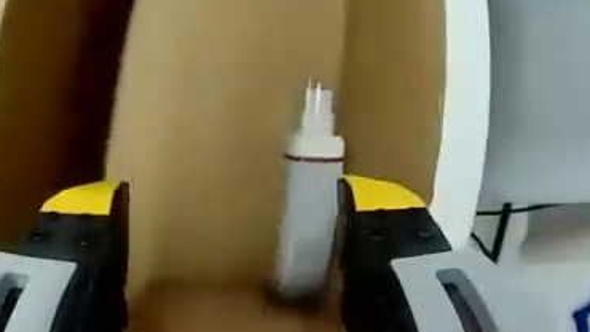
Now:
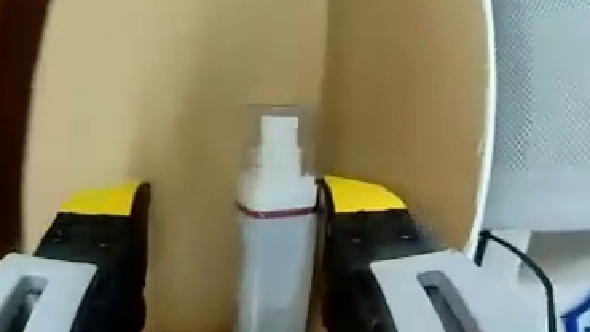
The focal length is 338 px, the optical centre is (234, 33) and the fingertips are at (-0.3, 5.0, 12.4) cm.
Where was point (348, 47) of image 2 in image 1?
[361, 43]
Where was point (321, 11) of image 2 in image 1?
[341, 16]
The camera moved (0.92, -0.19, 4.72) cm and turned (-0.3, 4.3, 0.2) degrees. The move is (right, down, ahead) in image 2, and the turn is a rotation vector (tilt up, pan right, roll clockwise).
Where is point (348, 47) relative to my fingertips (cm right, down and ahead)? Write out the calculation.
Match in image 1: (361, 43)
Lens distortion: too large to triangulate
Estimated depth ≈ 13.4 cm
Right of the camera ≈ 4.7 cm
Down from the camera ≈ 0.5 cm
From the fingertips = (right, down, depth) − fingertips = (4.7, 0.5, 13.4) − (-0.3, 5.0, 12.4) = (5.0, -4.5, 1.0) cm
Between the fingers? no
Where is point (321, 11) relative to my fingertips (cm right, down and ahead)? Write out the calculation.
Match in image 1: (341, 16)
Lens distortion: small
Corrected for the turn = (341, 16) rotated by (0.3, -4.3, -0.2) degrees = (314, 14)
Parallax in x = 314 − 321 = -7 px, too small to triangulate
Estimated depth ≈ 15.8 cm
Right of the camera ≈ 4.2 cm
Down from the camera ≈ -1.1 cm
From the fingertips = (right, down, depth) − fingertips = (4.2, -1.1, 15.8) − (-0.3, 5.0, 12.4) = (4.5, -6.1, 3.4) cm
Between the fingers? no
